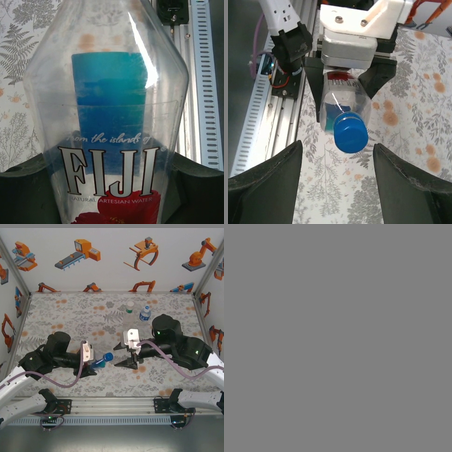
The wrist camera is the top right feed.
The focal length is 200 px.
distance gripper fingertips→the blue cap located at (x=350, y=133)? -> 27 mm.
